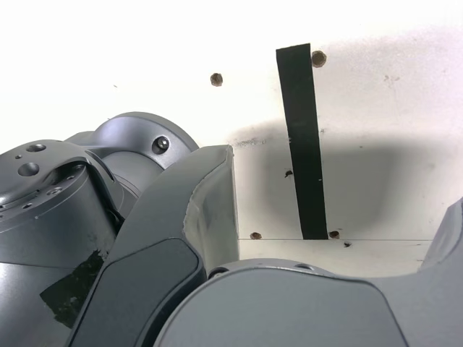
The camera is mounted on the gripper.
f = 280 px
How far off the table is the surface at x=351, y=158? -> 0.0 centimetres
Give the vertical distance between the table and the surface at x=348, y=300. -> 14.7 centimetres
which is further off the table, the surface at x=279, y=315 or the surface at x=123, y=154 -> The surface at x=279, y=315
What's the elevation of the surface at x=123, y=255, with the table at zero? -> 14.0 centimetres
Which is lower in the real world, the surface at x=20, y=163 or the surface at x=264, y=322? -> The surface at x=20, y=163
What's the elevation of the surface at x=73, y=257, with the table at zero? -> 11.4 centimetres
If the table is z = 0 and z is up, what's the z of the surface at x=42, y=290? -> 12.7 centimetres
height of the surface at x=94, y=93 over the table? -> 0.0 centimetres
